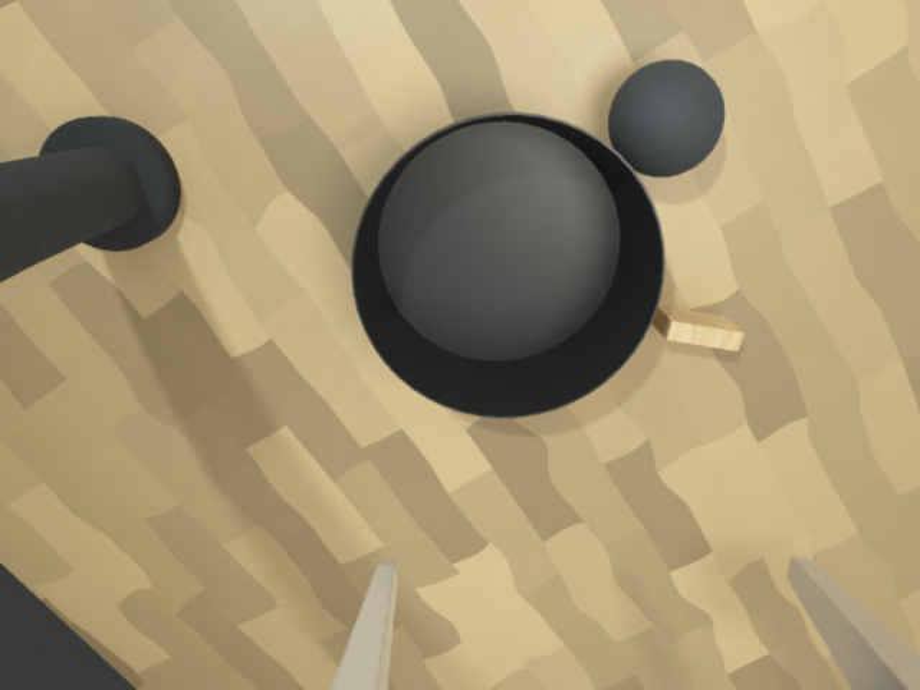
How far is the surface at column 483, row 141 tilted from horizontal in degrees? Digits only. 0
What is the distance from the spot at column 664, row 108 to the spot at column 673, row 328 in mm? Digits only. 154
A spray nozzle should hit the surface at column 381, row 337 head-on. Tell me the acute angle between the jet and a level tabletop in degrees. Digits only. 3
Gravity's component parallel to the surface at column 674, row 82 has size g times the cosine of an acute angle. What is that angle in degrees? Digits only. 50
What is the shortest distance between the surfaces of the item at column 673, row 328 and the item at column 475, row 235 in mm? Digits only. 35
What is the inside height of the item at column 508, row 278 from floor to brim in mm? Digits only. 81
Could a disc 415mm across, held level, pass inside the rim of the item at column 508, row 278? no
